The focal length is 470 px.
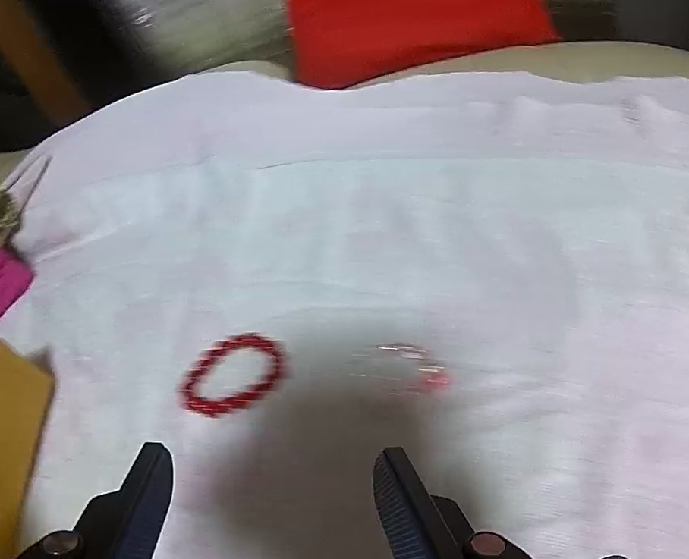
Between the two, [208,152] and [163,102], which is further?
[163,102]

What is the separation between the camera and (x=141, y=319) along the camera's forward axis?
34.5 centimetres

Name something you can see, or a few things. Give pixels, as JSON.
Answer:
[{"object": "red bead bracelet", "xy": [235, 375]}]

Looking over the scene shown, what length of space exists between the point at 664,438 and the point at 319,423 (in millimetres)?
171

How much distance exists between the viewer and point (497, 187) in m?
0.31

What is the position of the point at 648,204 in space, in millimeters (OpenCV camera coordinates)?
(202, -54, 259)

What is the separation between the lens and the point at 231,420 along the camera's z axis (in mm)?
244

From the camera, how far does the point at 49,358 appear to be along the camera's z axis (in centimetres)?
35.0

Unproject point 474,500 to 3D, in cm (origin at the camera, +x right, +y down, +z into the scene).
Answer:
(5.8, 9.0, 17.7)

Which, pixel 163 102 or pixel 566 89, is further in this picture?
pixel 163 102

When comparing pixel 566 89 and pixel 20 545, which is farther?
pixel 566 89

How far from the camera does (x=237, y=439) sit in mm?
234

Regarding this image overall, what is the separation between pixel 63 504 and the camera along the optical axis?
23.9cm

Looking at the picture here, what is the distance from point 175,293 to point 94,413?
11.5 cm

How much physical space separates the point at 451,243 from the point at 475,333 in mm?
73

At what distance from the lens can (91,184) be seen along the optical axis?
54.8 cm

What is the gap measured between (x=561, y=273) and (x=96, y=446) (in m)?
0.31

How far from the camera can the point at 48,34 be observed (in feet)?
2.37
